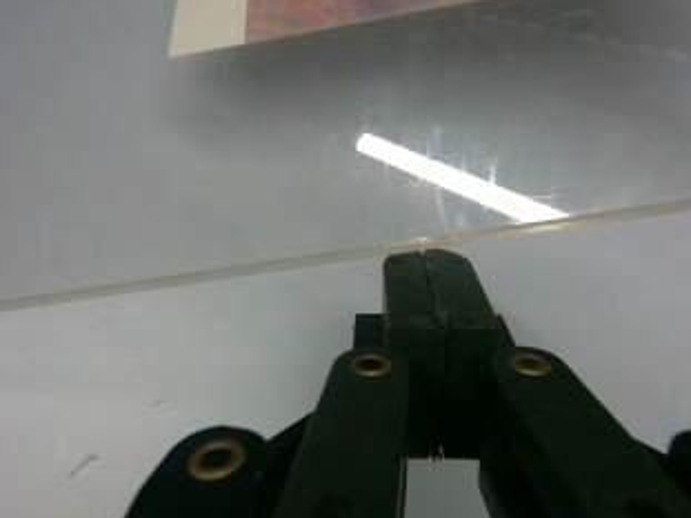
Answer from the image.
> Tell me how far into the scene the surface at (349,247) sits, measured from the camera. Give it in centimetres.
around 13.5 cm
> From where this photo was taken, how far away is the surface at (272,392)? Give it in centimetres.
around 11.7 cm
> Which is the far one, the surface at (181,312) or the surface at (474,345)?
the surface at (181,312)
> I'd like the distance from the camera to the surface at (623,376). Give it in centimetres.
around 11.6 cm
